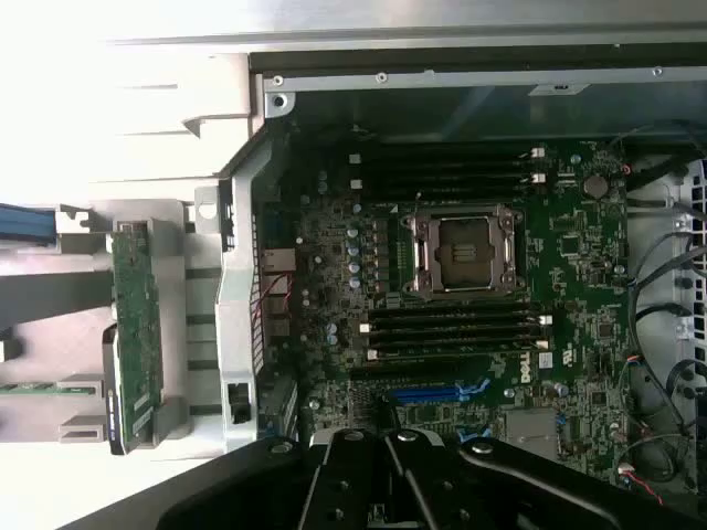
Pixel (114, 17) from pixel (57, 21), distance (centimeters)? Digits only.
4.8
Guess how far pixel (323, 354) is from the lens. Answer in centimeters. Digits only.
36.0
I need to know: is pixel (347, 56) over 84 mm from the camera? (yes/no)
Yes.
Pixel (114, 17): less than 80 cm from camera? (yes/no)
Yes.
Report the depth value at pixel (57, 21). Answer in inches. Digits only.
14.5
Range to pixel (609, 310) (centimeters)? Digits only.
36.8
